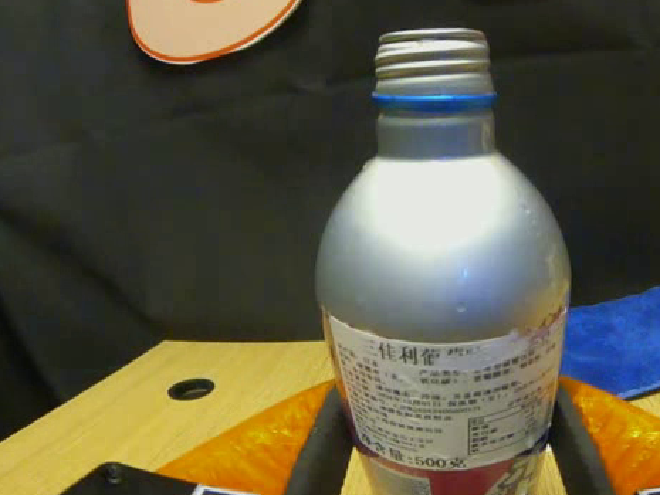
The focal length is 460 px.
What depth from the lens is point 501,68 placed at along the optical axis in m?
0.347

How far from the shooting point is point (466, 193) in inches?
3.36

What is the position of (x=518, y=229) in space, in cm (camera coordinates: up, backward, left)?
(0.4, -8.4, -3.7)

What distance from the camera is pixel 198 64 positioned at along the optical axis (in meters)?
0.421

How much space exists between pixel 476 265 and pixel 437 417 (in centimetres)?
4.3

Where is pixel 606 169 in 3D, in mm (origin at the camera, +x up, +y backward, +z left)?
(78, -358, -255)

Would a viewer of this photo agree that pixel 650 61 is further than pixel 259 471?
Yes

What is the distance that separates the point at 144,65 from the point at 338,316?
1.528ft

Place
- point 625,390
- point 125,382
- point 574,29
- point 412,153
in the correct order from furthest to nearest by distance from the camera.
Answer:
point 125,382, point 574,29, point 625,390, point 412,153

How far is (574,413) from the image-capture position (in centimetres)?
10.6

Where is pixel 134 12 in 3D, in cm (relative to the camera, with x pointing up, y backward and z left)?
(28.3, -42.1, 24.5)

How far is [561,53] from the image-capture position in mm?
327

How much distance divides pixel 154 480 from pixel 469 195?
0.326ft

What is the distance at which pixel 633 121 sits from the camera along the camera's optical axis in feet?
1.092

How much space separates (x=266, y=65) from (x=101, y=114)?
0.747 feet

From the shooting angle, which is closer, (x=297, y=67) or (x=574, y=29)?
(x=574, y=29)

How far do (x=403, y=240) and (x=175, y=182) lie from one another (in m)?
0.439

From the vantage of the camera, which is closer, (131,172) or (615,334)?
(615,334)

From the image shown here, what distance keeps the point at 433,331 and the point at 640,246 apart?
41.2 cm

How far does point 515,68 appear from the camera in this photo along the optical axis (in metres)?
0.344

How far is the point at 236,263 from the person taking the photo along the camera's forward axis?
1.626ft

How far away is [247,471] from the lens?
9.8cm

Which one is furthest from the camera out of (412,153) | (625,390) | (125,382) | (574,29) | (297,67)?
(125,382)
